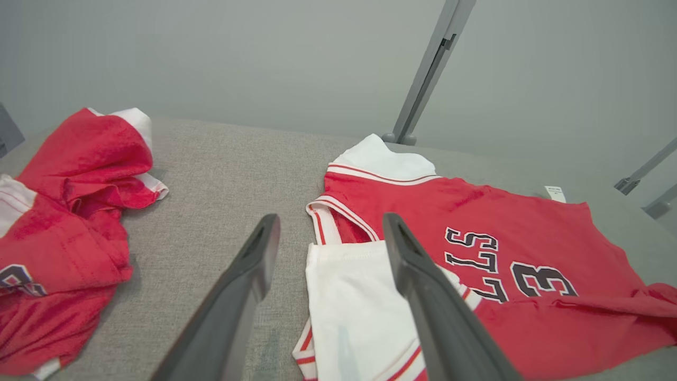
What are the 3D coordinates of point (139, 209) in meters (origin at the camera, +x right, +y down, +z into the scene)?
(-0.184, 0.006, 0.234)

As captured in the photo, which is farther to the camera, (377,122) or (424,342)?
(377,122)

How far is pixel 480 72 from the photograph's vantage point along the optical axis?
638 millimetres

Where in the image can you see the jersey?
[528,237]

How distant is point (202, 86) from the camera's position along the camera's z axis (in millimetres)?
571

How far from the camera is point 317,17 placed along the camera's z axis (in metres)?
0.509

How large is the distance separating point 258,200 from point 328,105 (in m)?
0.448

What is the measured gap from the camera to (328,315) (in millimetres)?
192

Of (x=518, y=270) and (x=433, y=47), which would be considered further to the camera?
(x=433, y=47)

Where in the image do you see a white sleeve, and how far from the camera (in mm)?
(354, 307), 197 mm

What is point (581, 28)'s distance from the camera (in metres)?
0.575

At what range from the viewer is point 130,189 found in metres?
0.231

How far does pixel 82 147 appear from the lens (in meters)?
0.204

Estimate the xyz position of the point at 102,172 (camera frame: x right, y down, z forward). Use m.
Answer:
(-0.198, -0.025, 0.209)

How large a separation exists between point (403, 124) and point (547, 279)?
1.769 ft

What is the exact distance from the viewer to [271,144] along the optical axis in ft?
1.184

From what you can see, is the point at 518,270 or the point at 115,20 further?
the point at 115,20

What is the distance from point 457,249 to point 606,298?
16.2 centimetres
